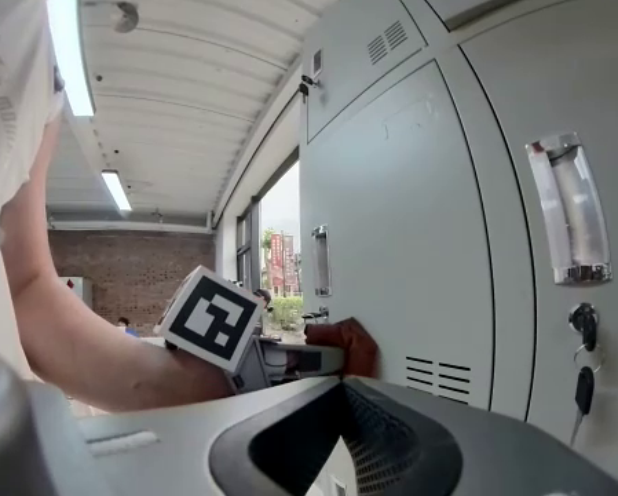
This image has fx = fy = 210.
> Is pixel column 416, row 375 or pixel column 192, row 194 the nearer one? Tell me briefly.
The nearer one is pixel column 416, row 375.
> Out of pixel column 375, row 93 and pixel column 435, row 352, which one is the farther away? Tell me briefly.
pixel column 375, row 93
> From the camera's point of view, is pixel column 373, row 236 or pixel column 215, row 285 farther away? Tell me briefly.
Pixel column 373, row 236 is further.
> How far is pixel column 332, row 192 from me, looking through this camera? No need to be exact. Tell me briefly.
Looks like 309 mm.
